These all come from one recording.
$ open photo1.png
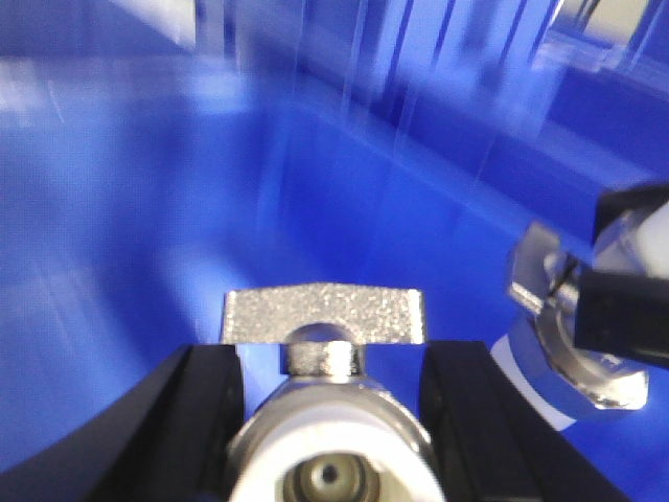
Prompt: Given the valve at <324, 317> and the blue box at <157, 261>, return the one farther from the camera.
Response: blue box

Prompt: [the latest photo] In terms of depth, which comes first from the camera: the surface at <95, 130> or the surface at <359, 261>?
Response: surface at <95, 130>

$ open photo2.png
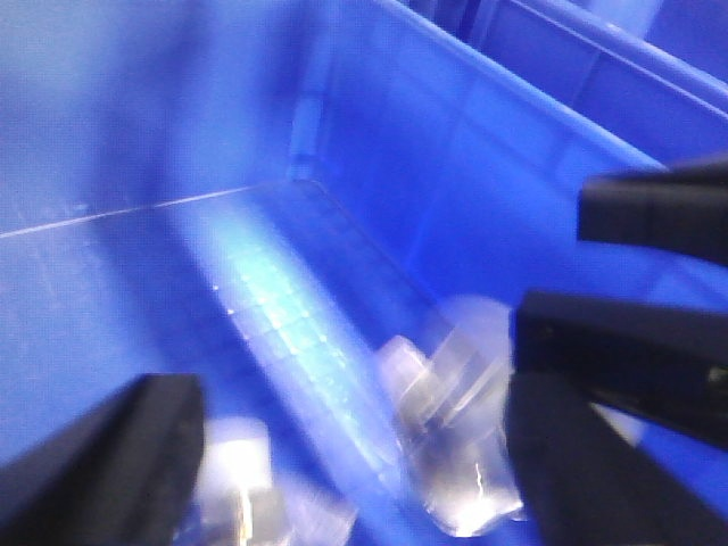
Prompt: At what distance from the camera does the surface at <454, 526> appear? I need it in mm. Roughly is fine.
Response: 291

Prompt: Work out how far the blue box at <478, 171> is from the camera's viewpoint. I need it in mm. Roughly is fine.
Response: 338

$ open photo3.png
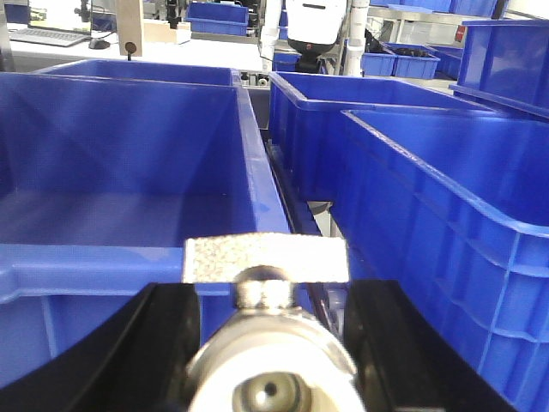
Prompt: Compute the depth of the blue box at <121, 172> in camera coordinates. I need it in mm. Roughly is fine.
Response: 614

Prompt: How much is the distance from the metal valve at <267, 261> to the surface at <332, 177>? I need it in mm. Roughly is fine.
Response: 561

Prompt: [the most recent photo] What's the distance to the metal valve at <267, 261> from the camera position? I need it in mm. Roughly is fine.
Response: 101

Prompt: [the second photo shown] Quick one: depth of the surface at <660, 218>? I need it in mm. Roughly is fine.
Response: 130

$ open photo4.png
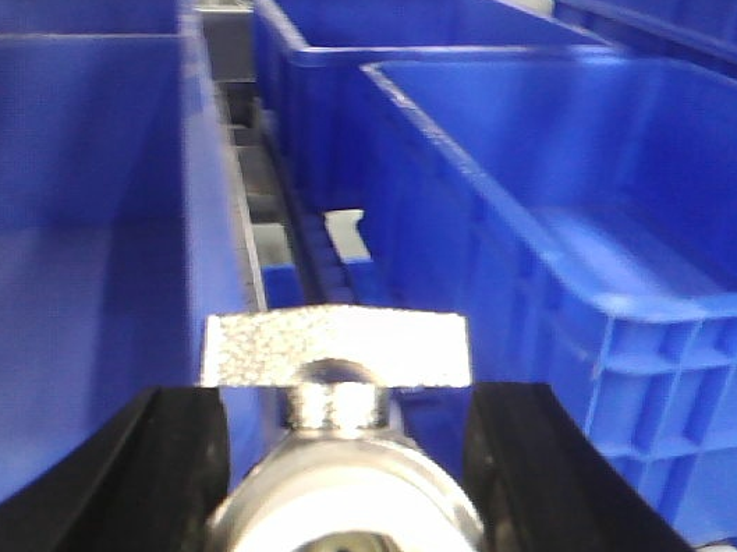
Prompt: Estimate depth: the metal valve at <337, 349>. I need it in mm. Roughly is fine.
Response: 108

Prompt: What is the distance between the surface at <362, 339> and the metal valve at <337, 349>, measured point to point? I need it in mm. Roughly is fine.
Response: 5

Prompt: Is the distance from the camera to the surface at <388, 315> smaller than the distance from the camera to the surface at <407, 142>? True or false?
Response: True.

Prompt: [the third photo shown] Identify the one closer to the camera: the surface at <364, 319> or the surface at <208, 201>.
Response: surface at <364, 319>

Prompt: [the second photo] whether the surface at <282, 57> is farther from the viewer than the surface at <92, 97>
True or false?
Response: True.

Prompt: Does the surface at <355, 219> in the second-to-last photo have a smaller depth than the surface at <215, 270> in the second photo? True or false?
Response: False.

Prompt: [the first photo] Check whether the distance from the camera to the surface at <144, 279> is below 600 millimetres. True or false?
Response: True.

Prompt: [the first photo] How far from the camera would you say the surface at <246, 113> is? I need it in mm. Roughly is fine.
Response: 410

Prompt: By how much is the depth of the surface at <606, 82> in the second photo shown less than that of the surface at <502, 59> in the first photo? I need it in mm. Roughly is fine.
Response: 227

